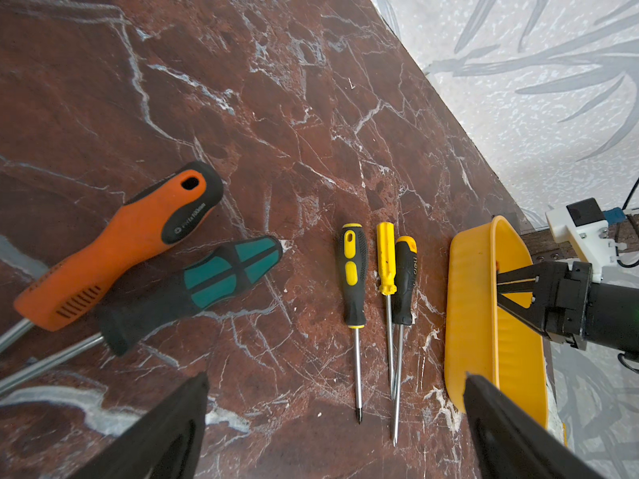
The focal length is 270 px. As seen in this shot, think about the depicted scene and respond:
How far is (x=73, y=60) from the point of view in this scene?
0.15 meters

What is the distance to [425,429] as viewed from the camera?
278mm

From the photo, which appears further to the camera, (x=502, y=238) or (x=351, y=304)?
(x=502, y=238)

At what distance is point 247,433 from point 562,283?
0.980ft

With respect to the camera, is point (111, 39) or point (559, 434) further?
point (559, 434)

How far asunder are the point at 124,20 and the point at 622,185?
35.40 inches

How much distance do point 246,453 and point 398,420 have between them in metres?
0.15

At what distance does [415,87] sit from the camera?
15.80 inches

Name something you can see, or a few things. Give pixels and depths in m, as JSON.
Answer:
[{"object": "yellow storage box", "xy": [471, 314], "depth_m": 0.306}, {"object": "orange screwdriver", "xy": [118, 248], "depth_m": 0.131}]

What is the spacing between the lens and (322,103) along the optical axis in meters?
0.27

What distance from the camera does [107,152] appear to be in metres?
0.15

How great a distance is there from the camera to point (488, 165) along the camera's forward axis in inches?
21.65

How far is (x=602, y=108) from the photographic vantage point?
1.465ft

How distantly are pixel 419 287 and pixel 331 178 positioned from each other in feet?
0.54

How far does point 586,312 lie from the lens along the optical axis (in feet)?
0.80

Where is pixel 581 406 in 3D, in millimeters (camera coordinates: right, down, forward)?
(597, 356, 581)

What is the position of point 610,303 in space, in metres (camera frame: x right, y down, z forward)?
(0.270, 0.055, 0.234)
